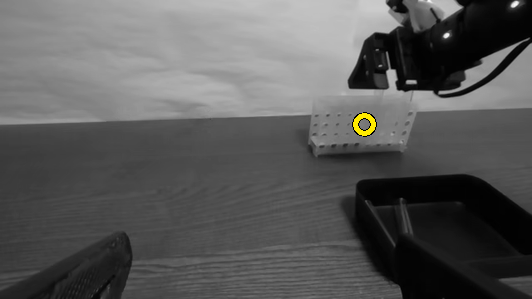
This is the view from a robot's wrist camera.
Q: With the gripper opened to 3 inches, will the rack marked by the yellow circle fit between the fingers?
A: no
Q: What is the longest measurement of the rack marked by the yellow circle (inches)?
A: about 7.4 inches
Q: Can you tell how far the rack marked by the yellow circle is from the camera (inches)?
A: about 18.8 inches
